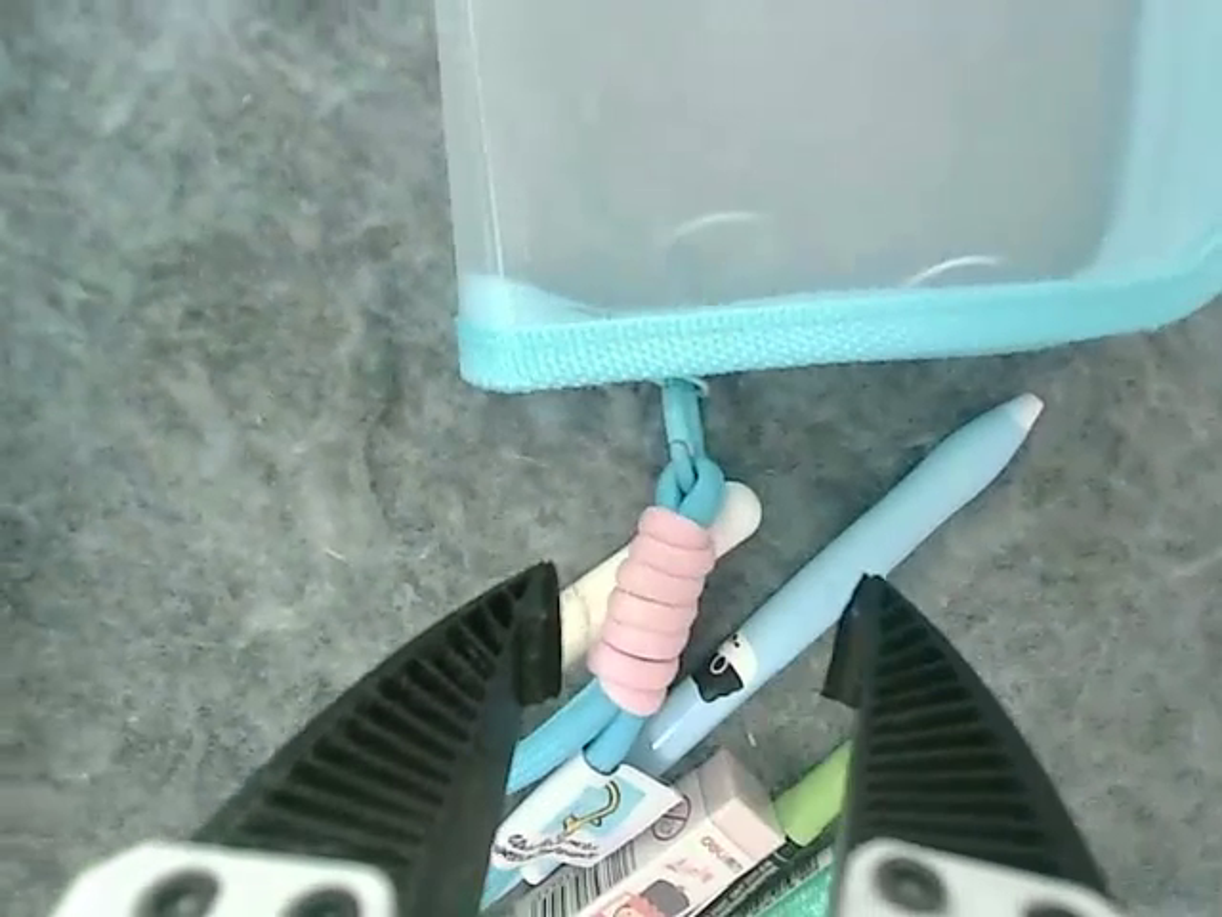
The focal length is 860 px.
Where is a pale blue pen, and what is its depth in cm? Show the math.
Pixel: (965, 463)
Edge pixels: (631, 763), (1037, 398)
Apparent size = √((1037 - 631)² + (763 - 398)²) = 546 px
True size ≈ 10.4 cm
Depth = focal length · true size / apparent size = 860 · 10.4 / 546 = 16.4 cm
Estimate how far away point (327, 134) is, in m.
0.148
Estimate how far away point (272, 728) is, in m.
0.178
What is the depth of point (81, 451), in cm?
16.2
